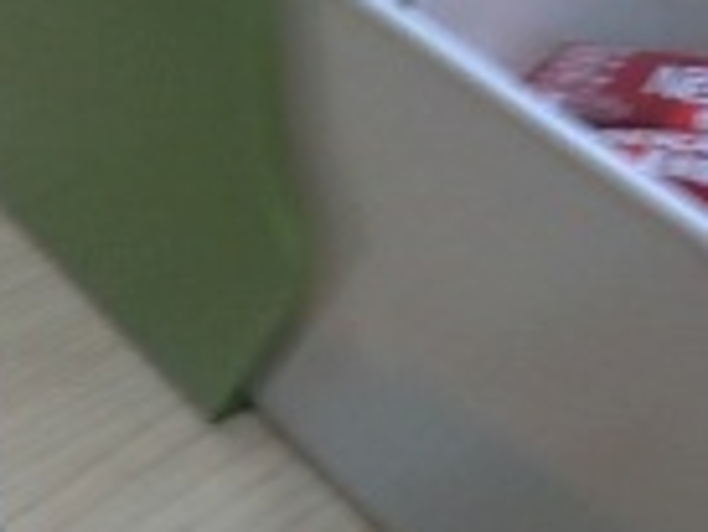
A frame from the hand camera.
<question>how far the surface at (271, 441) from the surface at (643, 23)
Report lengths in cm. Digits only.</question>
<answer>12.7</answer>
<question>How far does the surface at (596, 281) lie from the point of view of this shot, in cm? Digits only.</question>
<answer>13.2</answer>
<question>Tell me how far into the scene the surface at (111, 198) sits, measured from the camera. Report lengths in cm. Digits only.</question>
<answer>22.3</answer>
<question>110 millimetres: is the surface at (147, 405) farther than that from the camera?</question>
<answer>yes</answer>
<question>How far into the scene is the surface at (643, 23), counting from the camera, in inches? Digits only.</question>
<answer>10.2</answer>
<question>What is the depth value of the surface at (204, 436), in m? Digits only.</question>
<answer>0.236</answer>
